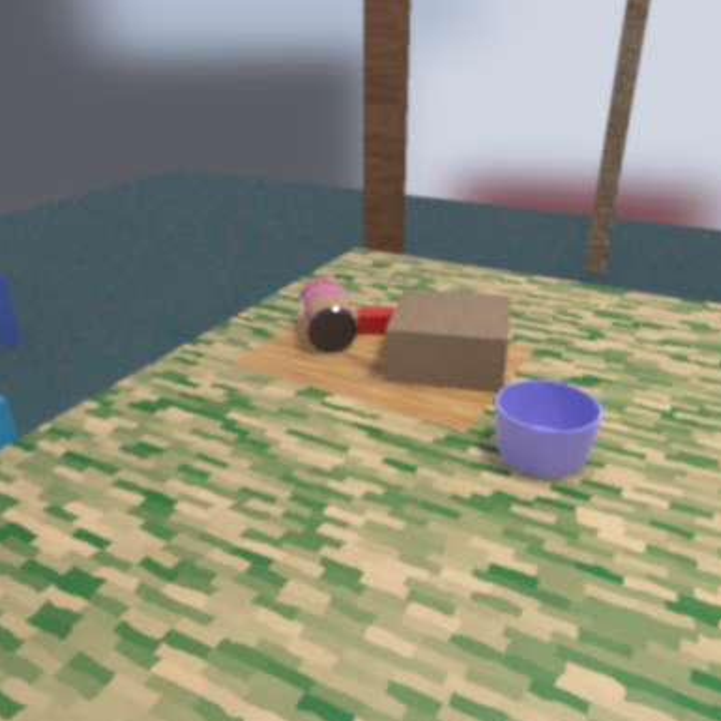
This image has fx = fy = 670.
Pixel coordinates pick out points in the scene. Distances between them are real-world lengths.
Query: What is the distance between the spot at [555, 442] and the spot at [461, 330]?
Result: 0.206 metres.
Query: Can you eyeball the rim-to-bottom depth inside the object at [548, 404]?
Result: 0.052 metres.
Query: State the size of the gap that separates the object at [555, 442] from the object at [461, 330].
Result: 0.071 metres.
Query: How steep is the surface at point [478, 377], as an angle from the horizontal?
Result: 90 deg.
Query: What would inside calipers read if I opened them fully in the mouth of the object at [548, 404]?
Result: 0.097 metres.
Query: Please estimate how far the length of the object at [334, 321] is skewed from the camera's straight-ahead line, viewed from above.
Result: 10 deg.
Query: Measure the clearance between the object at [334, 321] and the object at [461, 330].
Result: 0.051 metres.
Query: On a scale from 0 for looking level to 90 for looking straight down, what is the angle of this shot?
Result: 27 deg.
